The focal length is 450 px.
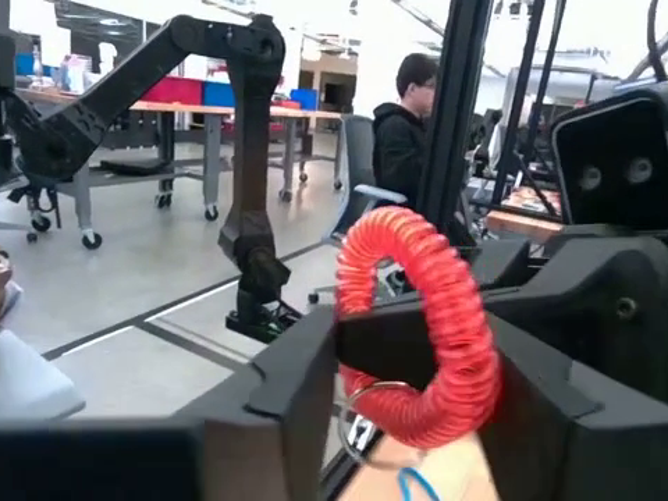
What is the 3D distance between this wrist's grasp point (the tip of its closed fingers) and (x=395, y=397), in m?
0.017

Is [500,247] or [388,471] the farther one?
[388,471]

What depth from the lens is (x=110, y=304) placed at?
2412 millimetres

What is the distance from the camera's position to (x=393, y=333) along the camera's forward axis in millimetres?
107

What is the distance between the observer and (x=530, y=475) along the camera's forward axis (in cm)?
7.0

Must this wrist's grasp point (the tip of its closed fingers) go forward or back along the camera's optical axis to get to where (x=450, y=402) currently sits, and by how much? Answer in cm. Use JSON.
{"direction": "back", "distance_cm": 2.5}

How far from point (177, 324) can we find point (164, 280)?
1.813 ft

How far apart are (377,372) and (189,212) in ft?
14.126

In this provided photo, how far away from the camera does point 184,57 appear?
1.687 ft

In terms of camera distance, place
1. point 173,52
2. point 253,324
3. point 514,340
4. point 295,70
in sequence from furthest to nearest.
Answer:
1. point 295,70
2. point 253,324
3. point 173,52
4. point 514,340

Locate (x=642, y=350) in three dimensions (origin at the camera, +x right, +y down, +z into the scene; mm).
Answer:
(72, 23, 102)

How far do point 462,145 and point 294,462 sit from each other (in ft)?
1.421

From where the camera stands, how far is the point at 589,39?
409.0cm

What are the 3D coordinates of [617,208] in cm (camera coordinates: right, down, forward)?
(9.7, -1.4, 14.9)

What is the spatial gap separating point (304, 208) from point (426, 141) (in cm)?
419.5

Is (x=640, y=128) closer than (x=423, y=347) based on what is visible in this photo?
No

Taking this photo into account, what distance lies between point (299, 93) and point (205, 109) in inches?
55.18

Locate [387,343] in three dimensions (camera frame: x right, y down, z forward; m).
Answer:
(0.013, 0.022, 0.107)

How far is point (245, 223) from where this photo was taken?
60.2 centimetres

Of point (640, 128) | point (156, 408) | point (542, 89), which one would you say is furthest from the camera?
point (542, 89)

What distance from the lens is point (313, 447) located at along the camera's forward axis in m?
0.079

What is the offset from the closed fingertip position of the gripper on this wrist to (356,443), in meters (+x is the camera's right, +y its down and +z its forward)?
(0.008, 0.179, 0.355)

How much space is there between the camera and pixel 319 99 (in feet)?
15.309

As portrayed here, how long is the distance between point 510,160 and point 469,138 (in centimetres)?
139.3

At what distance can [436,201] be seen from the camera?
0.471m

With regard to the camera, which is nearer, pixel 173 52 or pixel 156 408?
pixel 173 52

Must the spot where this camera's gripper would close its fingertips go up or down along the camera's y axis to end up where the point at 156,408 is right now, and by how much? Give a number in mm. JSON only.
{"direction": "down", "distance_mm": 562}
